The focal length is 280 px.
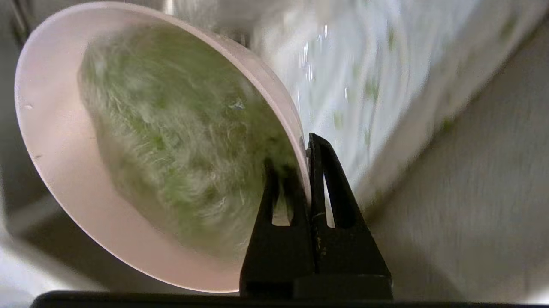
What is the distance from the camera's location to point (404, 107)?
0.343 m

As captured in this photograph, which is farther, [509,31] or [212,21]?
[212,21]

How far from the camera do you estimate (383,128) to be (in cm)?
35.8

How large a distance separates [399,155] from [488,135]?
0.103 metres

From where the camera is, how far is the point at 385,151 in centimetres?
36.8

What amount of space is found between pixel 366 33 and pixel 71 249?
17.04 inches

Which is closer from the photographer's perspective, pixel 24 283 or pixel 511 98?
pixel 511 98

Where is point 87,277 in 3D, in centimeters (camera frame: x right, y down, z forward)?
(-21.7, 14.4, 32.0)

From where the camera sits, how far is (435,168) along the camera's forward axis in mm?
332

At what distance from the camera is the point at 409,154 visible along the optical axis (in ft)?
1.183

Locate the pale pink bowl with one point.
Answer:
[55, 171]

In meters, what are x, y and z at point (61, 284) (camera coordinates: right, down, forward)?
(-0.252, 0.153, 0.325)

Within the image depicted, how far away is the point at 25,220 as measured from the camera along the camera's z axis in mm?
322

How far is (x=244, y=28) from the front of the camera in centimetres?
35.9

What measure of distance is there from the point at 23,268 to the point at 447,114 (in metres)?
0.542

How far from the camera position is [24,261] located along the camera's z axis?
33.0 cm

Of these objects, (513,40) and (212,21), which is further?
(212,21)
